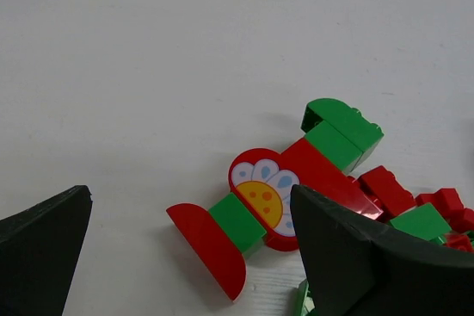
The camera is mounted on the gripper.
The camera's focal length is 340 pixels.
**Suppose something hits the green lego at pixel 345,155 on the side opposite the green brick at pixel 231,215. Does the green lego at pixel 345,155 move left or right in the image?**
Left.

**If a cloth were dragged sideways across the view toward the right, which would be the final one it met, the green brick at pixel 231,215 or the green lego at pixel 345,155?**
The green lego.

